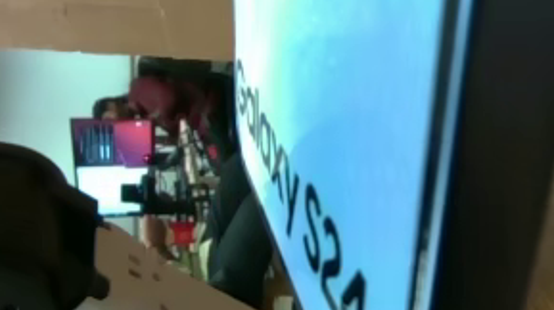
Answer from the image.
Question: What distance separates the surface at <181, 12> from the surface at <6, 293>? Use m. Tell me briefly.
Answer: roughly 0.62 m

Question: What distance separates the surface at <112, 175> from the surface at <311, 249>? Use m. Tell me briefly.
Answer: roughly 3.92 m

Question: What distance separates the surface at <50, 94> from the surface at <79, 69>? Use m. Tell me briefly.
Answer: roughly 0.24 m

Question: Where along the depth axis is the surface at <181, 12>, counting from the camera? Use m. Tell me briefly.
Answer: 0.83 m or so.

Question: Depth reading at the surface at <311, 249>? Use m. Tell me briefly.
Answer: Estimated at 0.07 m.

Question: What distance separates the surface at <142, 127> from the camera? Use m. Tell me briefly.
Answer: Looks like 3.83 m.

